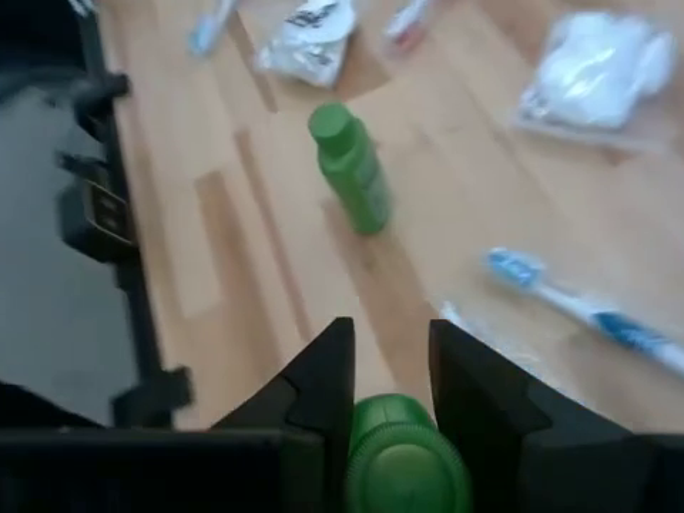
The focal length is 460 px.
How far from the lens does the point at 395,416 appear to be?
7.9 cm

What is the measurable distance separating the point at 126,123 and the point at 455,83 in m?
0.29

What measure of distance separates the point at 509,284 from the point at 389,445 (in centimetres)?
22.6

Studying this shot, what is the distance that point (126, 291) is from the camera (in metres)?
0.35

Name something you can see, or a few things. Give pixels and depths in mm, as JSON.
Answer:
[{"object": "small green bottle", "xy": [392, 455], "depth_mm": 71}]

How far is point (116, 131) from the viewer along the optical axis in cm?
42.7

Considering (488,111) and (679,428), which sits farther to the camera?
(488,111)

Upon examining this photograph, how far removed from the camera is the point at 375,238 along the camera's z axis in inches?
12.33

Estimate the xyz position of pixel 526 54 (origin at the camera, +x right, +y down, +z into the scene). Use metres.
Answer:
(0.135, -0.148, 0.337)

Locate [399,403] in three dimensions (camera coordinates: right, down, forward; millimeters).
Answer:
(10, 27, 83)

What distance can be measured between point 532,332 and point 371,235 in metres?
0.12

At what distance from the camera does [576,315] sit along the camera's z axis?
257mm

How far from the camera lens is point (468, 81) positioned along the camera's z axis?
1.121 feet

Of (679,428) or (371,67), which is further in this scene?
(371,67)

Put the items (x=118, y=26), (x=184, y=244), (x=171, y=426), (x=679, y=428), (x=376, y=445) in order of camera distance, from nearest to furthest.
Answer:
(x=376, y=445), (x=679, y=428), (x=171, y=426), (x=184, y=244), (x=118, y=26)

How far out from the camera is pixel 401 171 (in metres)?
0.33

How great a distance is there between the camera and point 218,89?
411mm

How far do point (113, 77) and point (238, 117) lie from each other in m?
0.15
